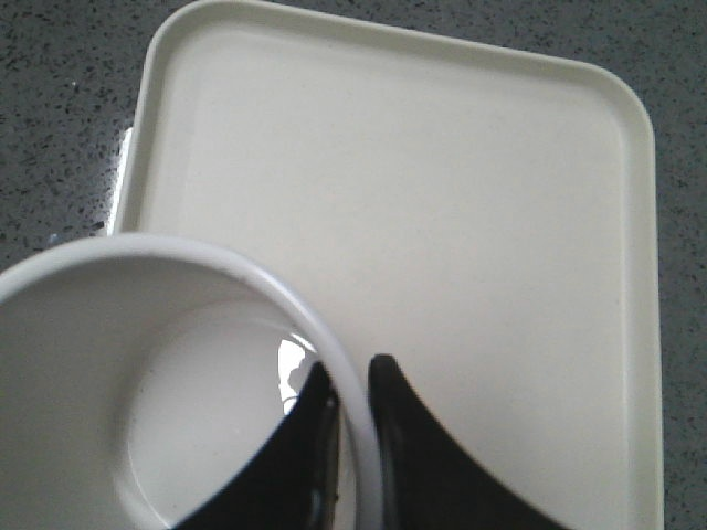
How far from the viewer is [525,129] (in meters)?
0.251

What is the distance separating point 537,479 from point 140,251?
0.186 m

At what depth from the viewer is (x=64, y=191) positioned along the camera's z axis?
0.215 m

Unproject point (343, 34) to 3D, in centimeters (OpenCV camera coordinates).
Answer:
(-0.3, -9.5, 23.9)

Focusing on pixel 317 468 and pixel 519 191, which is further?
pixel 519 191

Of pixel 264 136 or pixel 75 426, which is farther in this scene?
pixel 264 136

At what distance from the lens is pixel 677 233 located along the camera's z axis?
0.841 ft

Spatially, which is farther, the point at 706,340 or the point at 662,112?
the point at 662,112

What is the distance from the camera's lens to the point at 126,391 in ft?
0.494

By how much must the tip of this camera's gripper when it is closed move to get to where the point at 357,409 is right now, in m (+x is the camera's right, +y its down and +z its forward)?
(-0.002, -0.005, -0.023)

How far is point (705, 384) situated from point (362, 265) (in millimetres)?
162

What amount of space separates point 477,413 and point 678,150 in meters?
0.163

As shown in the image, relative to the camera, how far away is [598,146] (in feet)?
0.837

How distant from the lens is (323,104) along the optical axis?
0.238 m

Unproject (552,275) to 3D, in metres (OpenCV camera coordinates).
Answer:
(0.089, 0.010, 0.239)

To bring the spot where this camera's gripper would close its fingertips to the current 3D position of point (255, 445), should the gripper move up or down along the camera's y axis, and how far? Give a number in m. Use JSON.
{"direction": "down", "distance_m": 0.022}

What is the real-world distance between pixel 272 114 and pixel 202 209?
51 mm

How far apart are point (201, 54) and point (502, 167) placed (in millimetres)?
140

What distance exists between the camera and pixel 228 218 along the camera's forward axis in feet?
0.727

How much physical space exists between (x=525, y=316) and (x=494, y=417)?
4.5cm

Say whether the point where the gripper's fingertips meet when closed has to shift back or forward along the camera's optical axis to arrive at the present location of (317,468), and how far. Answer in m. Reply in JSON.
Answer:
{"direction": "back", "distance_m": 0.041}

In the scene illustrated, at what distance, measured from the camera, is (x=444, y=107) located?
0.811 feet

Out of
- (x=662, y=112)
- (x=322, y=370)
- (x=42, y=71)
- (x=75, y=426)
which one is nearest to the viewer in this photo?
(x=322, y=370)

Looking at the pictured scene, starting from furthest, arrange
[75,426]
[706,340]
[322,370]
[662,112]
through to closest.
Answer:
[662,112], [706,340], [75,426], [322,370]

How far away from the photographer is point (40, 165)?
215mm

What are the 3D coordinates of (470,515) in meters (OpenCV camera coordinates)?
(0.013, 0.030, 0.062)

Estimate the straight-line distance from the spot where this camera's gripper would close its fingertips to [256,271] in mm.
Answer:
36
